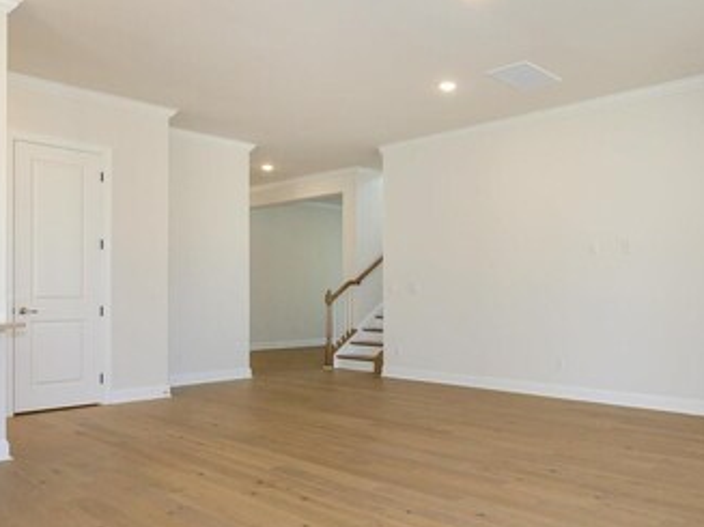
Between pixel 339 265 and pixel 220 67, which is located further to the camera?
pixel 339 265

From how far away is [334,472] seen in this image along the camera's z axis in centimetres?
380

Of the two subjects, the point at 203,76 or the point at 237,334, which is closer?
the point at 203,76

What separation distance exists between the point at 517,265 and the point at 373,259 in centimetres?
355

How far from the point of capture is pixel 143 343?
22.4 ft

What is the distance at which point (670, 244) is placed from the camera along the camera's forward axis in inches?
204

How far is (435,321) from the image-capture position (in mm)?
7552

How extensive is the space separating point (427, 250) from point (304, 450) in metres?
3.94

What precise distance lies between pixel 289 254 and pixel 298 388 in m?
5.38

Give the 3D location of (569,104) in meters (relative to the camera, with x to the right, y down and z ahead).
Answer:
(2.34, -1.70, 6.10)

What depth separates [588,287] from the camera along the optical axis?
19.3 feet

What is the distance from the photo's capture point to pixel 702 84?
5043mm

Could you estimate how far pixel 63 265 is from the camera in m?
6.35

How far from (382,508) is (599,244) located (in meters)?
3.93

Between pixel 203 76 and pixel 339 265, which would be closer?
pixel 203 76

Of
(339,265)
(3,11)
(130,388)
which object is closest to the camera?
(3,11)

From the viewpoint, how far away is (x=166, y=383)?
22.7ft

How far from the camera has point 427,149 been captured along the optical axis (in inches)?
306

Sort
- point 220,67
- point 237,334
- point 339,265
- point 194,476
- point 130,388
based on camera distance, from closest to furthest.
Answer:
1. point 194,476
2. point 220,67
3. point 130,388
4. point 237,334
5. point 339,265

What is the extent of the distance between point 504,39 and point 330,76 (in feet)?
5.71

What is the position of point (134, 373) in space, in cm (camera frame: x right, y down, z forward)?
(-218, 118, 674)

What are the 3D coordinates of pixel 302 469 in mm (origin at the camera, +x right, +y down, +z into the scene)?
(-289, 1345, 3882)

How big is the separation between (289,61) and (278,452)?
3.25 meters
